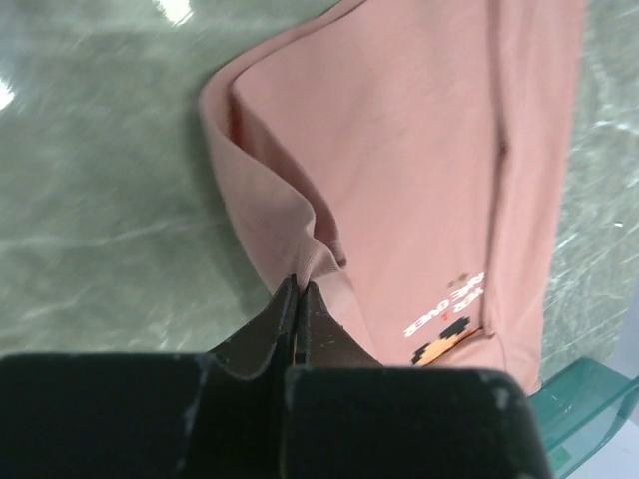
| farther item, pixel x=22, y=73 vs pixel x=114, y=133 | Pixel x=114, y=133 |
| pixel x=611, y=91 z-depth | 35.5 centimetres |
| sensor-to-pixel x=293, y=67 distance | 21.3 centimetres |
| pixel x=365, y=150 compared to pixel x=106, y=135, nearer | Pixel x=106, y=135 |
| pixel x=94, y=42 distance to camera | 17.0 centimetres |
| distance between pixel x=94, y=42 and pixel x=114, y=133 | 4.0 centimetres |
